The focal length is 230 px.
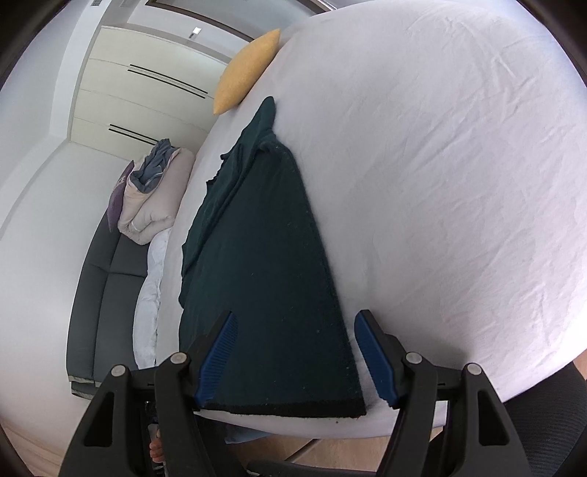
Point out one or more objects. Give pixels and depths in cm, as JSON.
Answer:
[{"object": "bed", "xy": [440, 183], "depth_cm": 9.8}, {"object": "grey sofa", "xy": [106, 286], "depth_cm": 121.0}, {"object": "garment", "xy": [264, 275], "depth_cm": 21.3}, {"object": "yellow pillow", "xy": [245, 73], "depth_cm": 61.1}]

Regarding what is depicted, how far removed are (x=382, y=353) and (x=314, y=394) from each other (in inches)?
3.23

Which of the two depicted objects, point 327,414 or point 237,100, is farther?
point 237,100

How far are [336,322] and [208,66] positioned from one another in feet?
7.544

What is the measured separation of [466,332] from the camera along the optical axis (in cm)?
7.1

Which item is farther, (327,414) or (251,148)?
(251,148)

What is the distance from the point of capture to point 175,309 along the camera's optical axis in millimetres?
600

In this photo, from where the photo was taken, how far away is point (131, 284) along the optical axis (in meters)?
1.354

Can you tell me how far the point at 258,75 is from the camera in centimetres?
62.9

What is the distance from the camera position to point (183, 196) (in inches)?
47.99

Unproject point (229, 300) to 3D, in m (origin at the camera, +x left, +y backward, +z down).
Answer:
(0.079, -0.267, 0.066)

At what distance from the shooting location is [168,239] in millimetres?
1253

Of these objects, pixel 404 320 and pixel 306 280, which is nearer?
pixel 404 320

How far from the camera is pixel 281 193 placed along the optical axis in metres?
0.231

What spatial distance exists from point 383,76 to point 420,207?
0.149 metres

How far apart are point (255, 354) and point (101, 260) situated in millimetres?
1822

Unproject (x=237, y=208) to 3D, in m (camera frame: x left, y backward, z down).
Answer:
(0.083, -0.331, -0.061)

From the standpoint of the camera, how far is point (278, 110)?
344 millimetres
